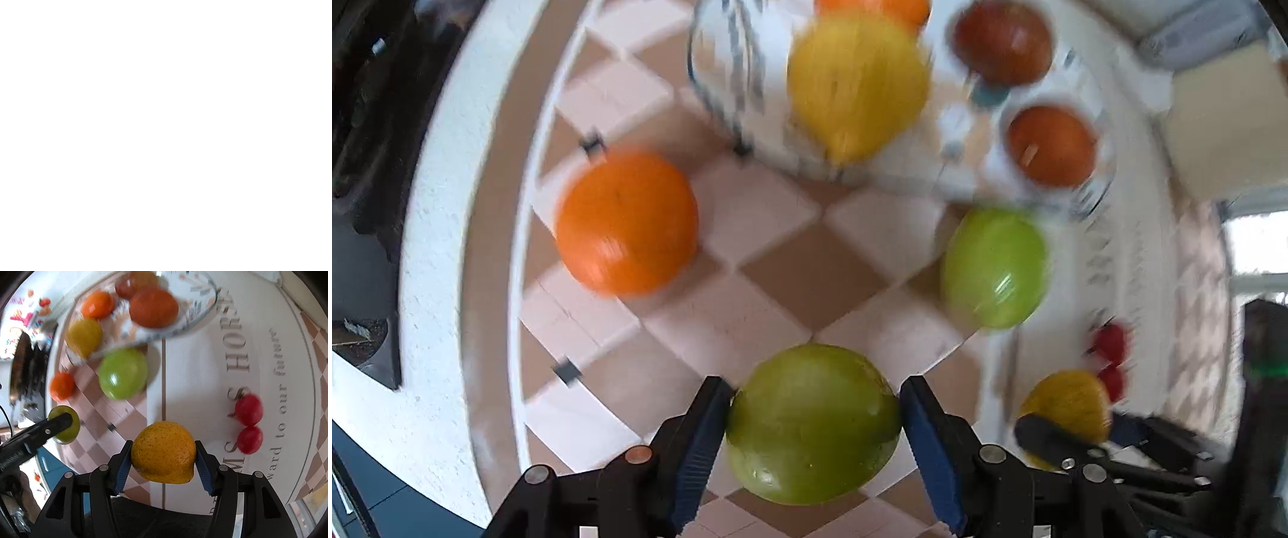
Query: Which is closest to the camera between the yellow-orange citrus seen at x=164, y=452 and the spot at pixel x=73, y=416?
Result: the yellow-orange citrus seen at x=164, y=452
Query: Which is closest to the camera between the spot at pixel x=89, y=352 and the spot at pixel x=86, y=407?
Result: the spot at pixel x=89, y=352
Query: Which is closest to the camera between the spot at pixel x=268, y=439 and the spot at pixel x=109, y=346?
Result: the spot at pixel x=268, y=439
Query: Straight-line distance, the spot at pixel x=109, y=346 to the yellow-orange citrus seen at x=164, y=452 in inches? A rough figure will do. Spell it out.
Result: six inches
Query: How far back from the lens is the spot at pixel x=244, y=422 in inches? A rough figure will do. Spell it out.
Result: four inches
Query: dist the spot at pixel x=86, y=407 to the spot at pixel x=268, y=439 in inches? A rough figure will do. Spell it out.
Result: eleven inches
